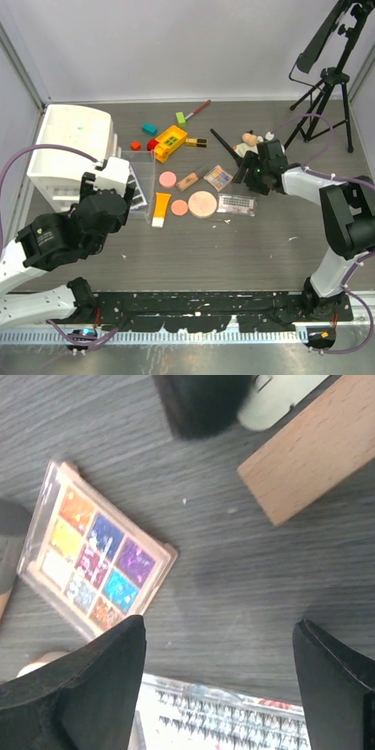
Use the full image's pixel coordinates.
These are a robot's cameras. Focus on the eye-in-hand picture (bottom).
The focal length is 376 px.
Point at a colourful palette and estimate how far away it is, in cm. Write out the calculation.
Position in the image: (95, 556)
Opposite edges: (33, 513), (146, 608)
Size in the image = sqrt((146 - 33)^2 + (608 - 513)^2) = 148 px
True size ≈ 7.3 cm
Depth = focal length * true size / size in the image = 376 * 7.3 / 148 = 18.5 cm
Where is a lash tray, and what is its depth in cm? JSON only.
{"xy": [227, 733], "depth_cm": 18.7}
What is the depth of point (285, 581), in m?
0.147
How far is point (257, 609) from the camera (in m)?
0.157
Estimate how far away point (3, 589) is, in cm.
20.4
